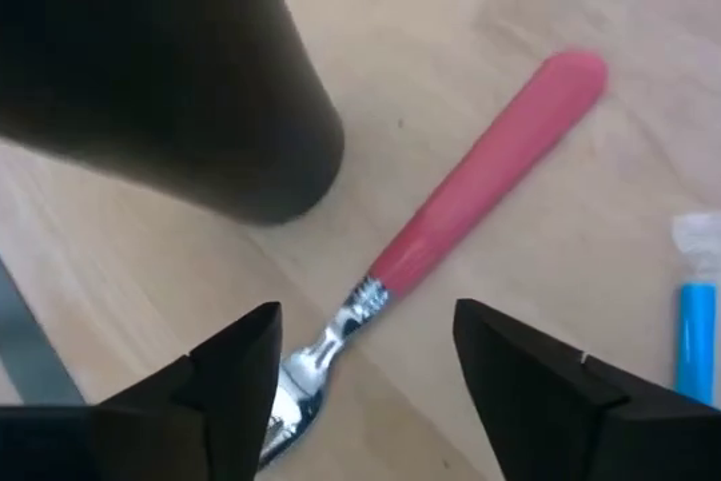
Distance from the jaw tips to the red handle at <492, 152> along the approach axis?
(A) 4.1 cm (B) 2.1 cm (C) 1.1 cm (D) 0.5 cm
A
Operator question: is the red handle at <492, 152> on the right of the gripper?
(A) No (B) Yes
B
